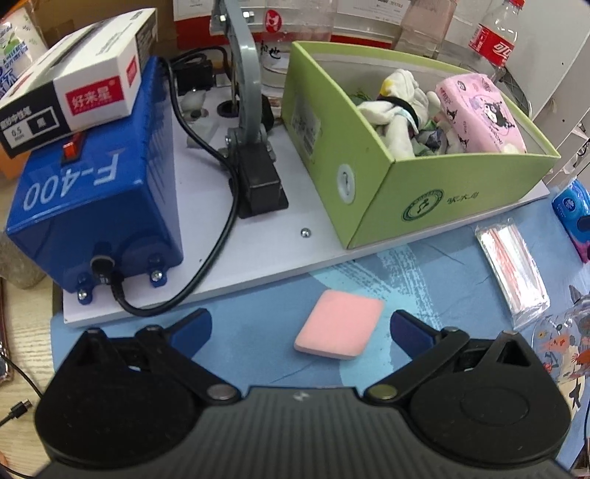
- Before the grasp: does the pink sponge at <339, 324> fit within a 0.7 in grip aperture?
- no
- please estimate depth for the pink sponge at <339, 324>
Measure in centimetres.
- approx. 16.4 cm
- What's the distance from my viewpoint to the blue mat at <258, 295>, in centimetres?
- approx. 18.4 cm
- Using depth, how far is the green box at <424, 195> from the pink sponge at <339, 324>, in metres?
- approx. 0.098 m
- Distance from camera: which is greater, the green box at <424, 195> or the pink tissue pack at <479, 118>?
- the pink tissue pack
